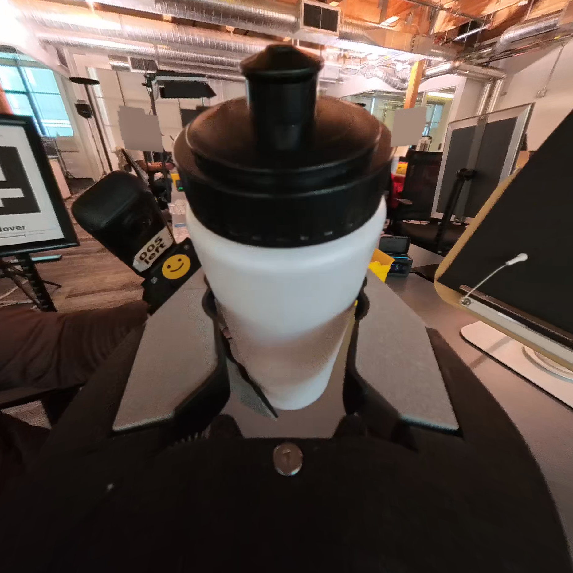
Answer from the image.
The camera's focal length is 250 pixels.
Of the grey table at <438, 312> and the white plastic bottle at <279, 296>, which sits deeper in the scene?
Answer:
The grey table sits farther back.
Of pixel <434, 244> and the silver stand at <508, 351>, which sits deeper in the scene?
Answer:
Pixel <434, 244> sits farther back.
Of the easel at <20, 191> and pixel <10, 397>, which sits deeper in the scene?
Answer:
The easel at <20, 191> sits farther back.
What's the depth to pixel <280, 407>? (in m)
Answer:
Estimated at 0.173 m.
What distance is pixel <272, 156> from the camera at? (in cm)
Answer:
Approximately 6.0 cm.
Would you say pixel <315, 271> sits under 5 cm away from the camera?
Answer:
No
